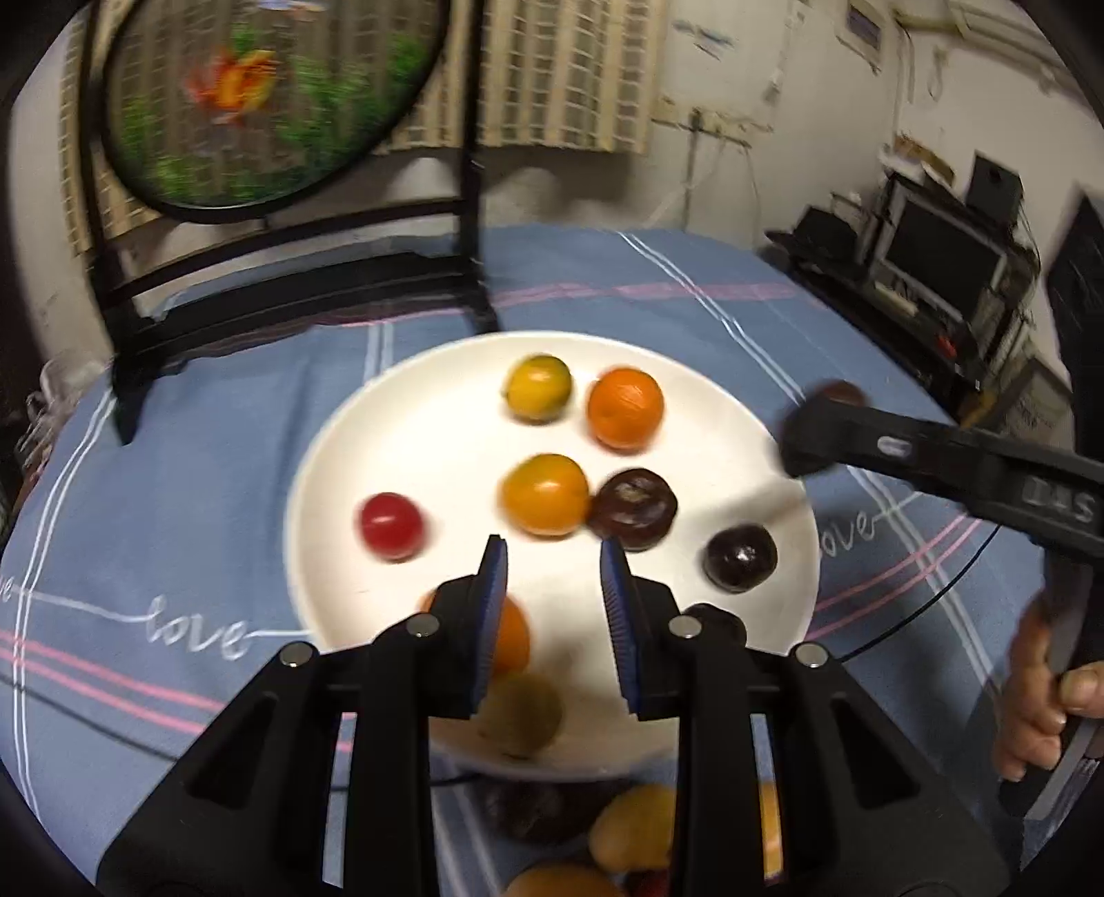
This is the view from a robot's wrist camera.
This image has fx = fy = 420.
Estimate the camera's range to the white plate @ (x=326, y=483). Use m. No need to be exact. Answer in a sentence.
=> Seen from the camera, the white plate @ (x=326, y=483) lies at a depth of 0.19 m.
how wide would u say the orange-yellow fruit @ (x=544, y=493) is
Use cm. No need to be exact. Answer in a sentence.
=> To grasp the orange-yellow fruit @ (x=544, y=493), the gripper must open about 4 cm.
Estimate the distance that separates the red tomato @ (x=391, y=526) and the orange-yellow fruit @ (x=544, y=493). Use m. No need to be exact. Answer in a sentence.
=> distance from the red tomato @ (x=391, y=526) to the orange-yellow fruit @ (x=544, y=493) is roughly 0.07 m
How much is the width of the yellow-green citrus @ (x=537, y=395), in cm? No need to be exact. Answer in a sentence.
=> The yellow-green citrus @ (x=537, y=395) has a width of 4 cm.
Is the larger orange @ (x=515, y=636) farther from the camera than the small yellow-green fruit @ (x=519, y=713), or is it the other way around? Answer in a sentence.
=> Between the small yellow-green fruit @ (x=519, y=713) and the larger orange @ (x=515, y=636), the one that lies farther from the camera is the larger orange.
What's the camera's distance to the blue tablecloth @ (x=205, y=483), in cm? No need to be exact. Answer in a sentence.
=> Seen from the camera, the blue tablecloth @ (x=205, y=483) lies at a depth of 20 cm.
